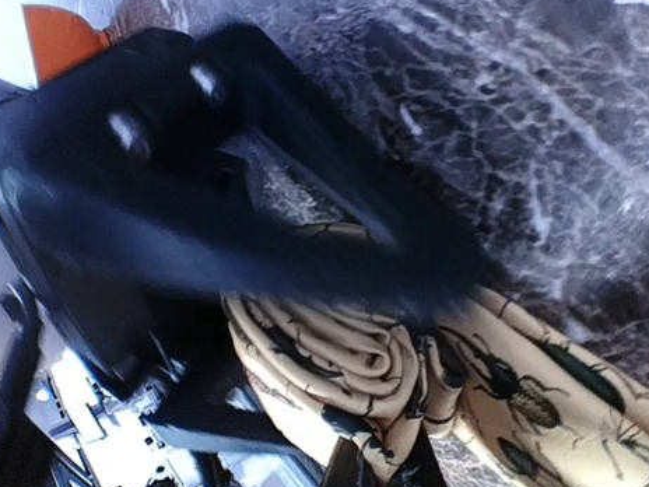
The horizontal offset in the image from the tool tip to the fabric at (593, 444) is 0.04 m to the right.
